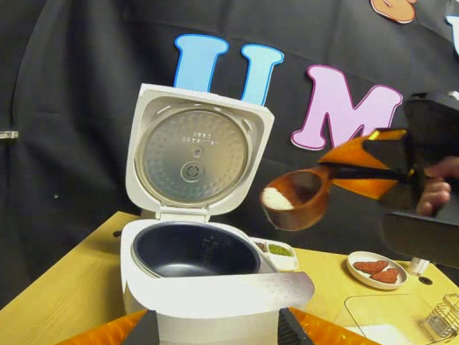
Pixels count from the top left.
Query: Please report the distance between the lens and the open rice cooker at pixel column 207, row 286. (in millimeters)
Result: 286
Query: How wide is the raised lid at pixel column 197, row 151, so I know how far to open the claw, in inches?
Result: 9.1
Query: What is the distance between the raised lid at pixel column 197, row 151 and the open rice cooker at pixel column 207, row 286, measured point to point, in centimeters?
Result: 26.5
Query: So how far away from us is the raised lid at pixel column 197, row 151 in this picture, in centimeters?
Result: 46.8
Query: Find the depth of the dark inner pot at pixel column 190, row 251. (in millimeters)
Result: 534
